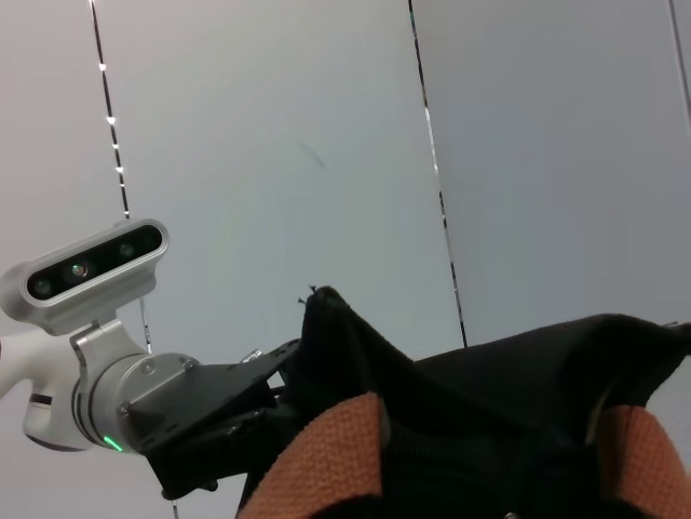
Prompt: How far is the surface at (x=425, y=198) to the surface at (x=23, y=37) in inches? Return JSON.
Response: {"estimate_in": 20.6}

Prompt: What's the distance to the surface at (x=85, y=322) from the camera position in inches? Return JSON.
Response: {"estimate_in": 13.2}

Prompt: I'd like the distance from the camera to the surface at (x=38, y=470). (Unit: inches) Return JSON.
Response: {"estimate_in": 29.6}

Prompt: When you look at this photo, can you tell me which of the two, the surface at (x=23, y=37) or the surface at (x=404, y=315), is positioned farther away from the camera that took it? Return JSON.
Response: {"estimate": "surface at (x=404, y=315)"}

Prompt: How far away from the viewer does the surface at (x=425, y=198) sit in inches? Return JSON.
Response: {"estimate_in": 35.4}

